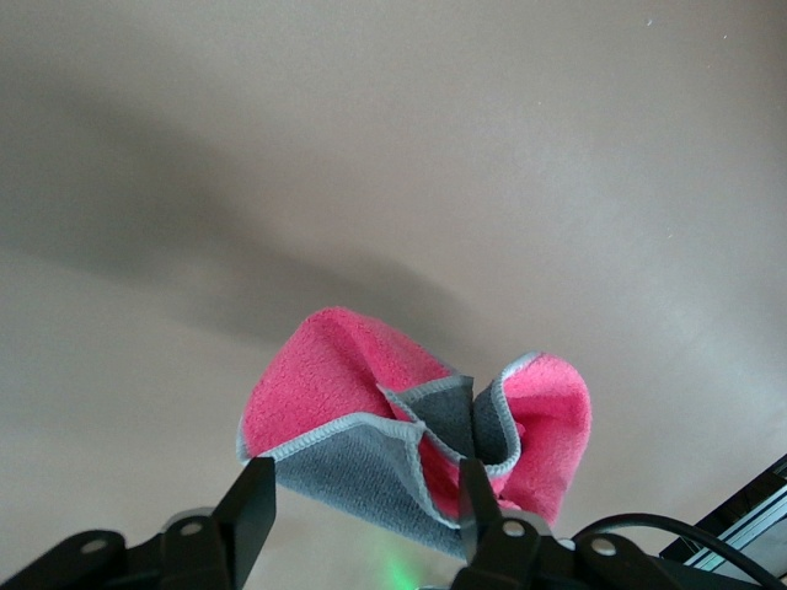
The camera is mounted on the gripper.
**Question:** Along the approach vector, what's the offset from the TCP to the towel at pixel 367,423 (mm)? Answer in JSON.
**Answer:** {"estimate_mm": 11}

